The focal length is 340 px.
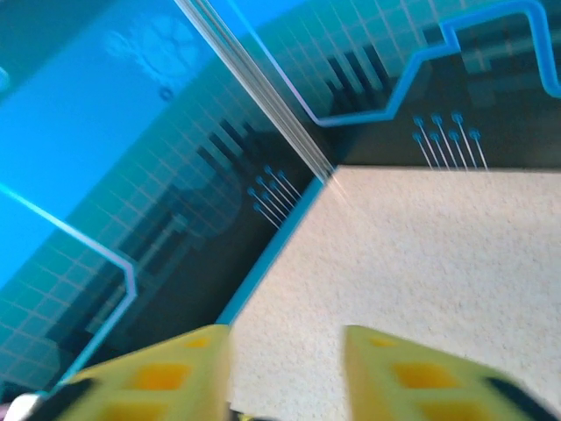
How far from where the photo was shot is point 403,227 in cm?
66.6

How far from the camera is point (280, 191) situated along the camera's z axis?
0.92 m

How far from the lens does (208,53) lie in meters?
0.75

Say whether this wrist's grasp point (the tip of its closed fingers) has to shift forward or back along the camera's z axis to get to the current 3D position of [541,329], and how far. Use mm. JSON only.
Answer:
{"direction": "forward", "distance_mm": 337}

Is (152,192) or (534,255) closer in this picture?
(534,255)

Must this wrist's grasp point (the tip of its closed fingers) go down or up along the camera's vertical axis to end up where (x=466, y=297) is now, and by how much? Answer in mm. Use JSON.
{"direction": "down", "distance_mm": 91}

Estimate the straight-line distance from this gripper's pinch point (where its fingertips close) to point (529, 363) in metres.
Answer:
0.47

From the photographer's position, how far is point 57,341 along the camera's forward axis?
2.133 ft

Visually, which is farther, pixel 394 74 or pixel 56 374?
pixel 56 374

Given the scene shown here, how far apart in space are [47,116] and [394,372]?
2.337ft

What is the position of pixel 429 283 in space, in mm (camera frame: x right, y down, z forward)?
(243, 114, 561)

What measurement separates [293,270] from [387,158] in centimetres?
33.6

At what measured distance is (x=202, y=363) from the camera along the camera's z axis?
2.72 inches

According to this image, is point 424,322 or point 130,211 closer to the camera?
point 424,322

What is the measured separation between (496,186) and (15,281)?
0.86 m

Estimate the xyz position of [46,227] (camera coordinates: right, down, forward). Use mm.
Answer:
(-427, 24, 616)

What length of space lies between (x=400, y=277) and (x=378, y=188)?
0.25 m

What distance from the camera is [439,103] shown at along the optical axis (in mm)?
581

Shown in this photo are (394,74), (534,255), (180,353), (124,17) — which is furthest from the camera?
(124,17)

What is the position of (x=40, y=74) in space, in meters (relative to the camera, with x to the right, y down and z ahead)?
(-0.413, -0.238, 0.582)

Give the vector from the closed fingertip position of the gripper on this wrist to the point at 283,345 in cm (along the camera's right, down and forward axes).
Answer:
(0.2, 21.9, 57.0)

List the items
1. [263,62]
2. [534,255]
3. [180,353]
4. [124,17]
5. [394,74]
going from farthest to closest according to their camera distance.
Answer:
[263,62] → [124,17] → [394,74] → [534,255] → [180,353]

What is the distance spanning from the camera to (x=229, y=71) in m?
0.78

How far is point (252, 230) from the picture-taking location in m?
0.88

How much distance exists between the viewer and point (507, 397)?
0.186 ft

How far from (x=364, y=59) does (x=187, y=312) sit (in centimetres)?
65.3

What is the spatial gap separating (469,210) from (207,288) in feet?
1.93
